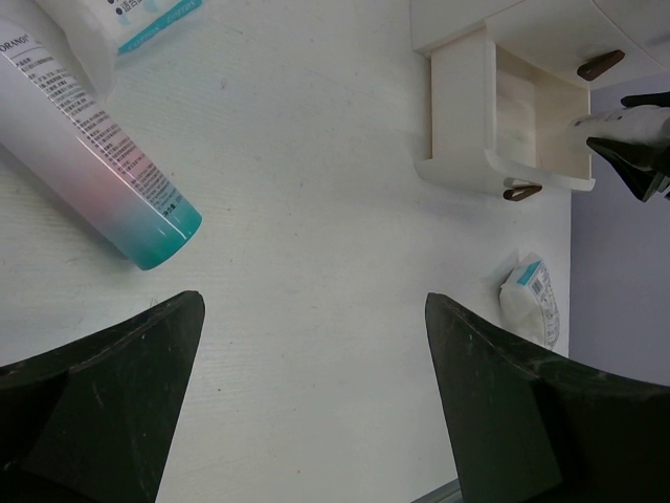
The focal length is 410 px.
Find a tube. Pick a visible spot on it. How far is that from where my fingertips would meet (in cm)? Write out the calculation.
Where the fingertips would meet: pixel (312, 301), depth: about 14.9 cm
Tube: pixel (54, 126), depth: about 17.9 cm
Forward = object depth - fingertip depth = 17.9 - 14.9 = 3.0 cm
Right of the fingertips: about -11.5 cm
Down from the fingertips: about -7.4 cm
Total distance = sqrt(forward^2 + right^2 + down^2) = sqrt(3.0^2 + (-11.5)^2 + (-7.4)^2) = 14.0 cm
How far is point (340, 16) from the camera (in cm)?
34.3
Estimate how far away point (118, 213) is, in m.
0.201
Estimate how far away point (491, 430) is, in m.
0.090
